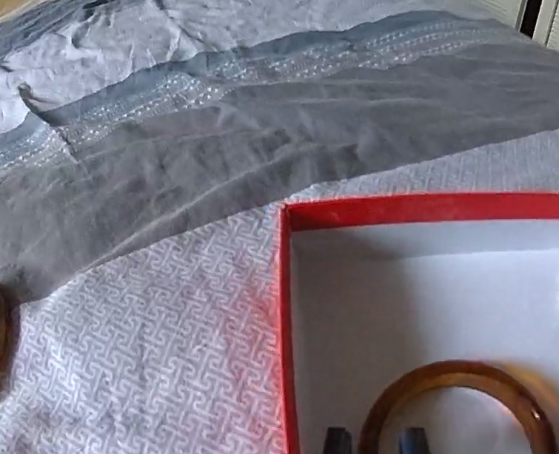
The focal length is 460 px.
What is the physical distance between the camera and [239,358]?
0.578 feet

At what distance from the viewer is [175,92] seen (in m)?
0.360

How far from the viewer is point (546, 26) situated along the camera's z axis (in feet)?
3.479

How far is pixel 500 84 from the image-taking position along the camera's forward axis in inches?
13.36

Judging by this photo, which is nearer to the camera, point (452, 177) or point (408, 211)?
point (408, 211)

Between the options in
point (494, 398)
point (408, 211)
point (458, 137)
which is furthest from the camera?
point (458, 137)

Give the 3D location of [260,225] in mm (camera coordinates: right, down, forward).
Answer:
(-10, -1, 226)

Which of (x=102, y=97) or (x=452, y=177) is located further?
(x=102, y=97)

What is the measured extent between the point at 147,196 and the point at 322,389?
0.501 ft

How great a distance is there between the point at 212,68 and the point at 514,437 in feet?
1.203

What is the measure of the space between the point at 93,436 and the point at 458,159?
0.240 m

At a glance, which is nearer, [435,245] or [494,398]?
[494,398]

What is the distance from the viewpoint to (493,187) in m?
0.236

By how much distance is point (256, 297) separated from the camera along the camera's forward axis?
19.6 centimetres

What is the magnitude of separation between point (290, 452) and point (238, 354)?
0.209ft

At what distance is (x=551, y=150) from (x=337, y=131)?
5.66 inches

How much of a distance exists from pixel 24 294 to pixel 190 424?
0.124 metres

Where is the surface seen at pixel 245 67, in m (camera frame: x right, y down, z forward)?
(-0.034, -0.140, 0.383)

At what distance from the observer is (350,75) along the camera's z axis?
35.7 centimetres

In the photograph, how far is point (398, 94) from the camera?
32.8 centimetres

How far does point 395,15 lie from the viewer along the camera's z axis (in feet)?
1.566

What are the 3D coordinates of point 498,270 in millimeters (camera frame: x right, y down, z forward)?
(101, 18, 194)

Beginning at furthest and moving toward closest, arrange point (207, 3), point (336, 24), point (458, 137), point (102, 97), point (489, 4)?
point (489, 4)
point (207, 3)
point (336, 24)
point (102, 97)
point (458, 137)
